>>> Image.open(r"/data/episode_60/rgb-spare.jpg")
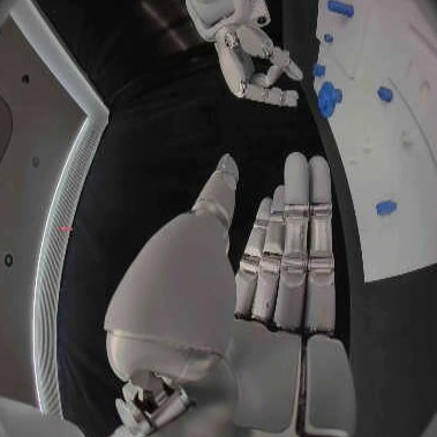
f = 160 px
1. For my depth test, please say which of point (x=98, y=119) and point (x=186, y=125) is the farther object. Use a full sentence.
Of the pair point (x=98, y=119) and point (x=186, y=125), the one farther out is point (x=98, y=119).
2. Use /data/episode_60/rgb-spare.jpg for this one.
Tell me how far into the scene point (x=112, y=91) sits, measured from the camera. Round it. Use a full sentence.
The distance from the camera to point (x=112, y=91) comes out to 116 cm.
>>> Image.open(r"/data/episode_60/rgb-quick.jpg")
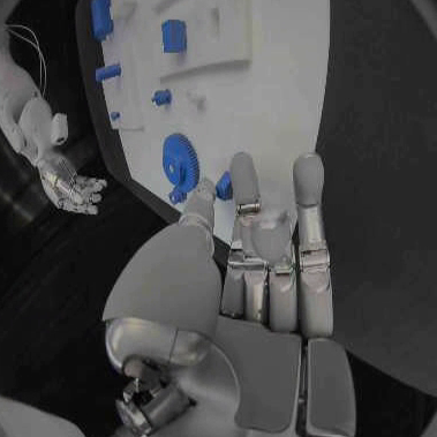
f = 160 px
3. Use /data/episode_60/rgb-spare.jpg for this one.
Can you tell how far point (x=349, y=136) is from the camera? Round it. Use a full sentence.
The camera is separated from point (x=349, y=136) by 20 cm.
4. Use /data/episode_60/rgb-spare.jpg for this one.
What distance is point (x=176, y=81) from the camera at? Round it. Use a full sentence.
The camera is separated from point (x=176, y=81) by 116 cm.
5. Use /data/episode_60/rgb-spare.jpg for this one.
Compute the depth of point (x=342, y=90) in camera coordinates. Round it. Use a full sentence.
Point (x=342, y=90) is at a depth of 19 cm.
